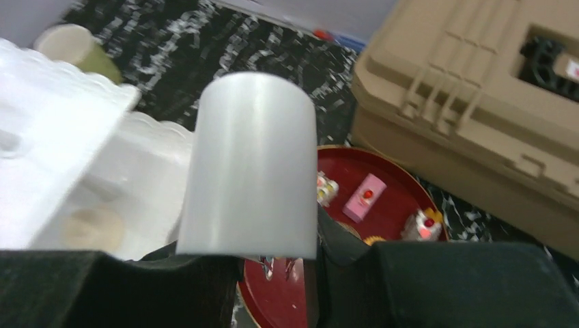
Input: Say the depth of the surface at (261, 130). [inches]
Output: Roughly 3.9 inches from the viewpoint.
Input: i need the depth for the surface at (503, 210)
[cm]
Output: About 40.9 centimeters.
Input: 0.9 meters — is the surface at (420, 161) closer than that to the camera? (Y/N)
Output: Y
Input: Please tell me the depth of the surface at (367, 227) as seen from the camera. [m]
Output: It's about 0.439 meters away.
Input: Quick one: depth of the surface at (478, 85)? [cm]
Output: The depth is 27.5 centimeters.
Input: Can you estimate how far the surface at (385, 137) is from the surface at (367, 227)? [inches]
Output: That's roughly 5.3 inches.
